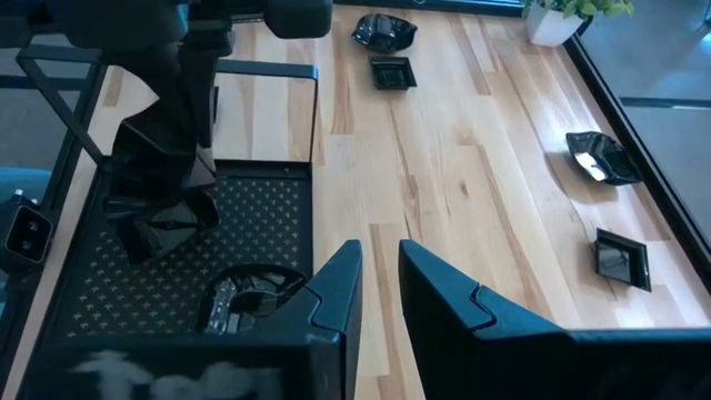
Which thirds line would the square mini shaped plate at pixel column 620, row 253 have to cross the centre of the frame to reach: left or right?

left

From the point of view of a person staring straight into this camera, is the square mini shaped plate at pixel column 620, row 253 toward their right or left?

left

